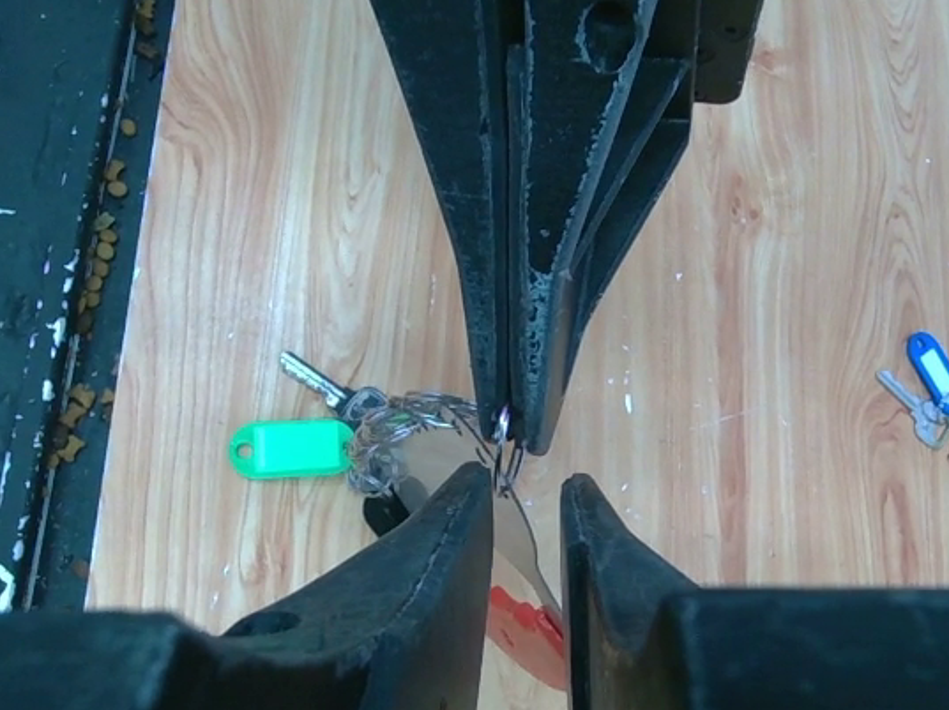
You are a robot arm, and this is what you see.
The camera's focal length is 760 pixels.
Query: Against the green-tagged key @ (294, 447), is the blue-tagged key @ (923, 350) positioned right or left in this shot?
Result: Right
Query: Is the green-tagged key @ (294, 447) over 46 millimeters across?
Result: Nope
